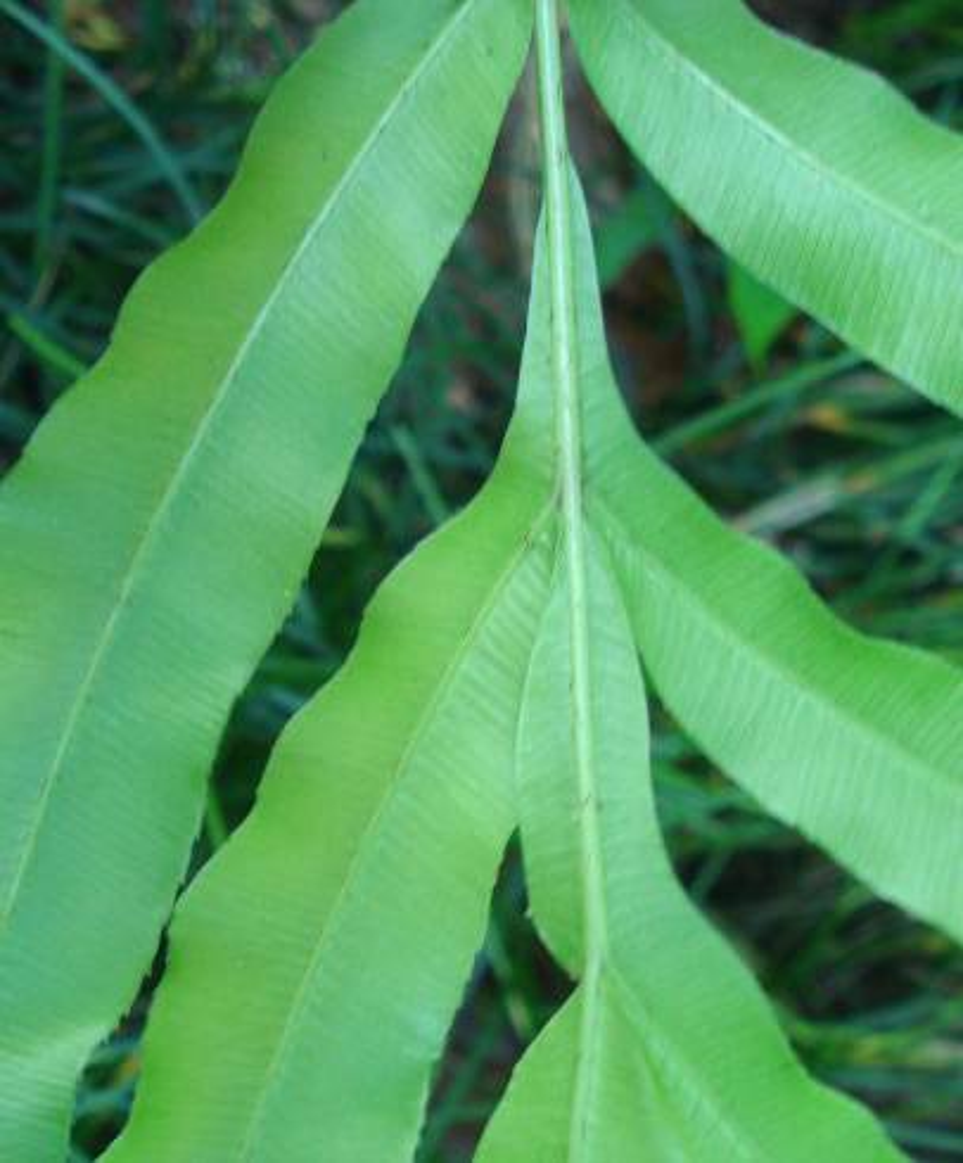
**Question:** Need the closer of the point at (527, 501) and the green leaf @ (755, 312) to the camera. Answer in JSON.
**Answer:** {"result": "point at (527, 501)"}

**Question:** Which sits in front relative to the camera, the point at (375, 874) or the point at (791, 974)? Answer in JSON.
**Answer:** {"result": "point at (375, 874)"}

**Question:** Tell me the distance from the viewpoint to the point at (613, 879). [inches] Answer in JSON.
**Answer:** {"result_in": 11.7}

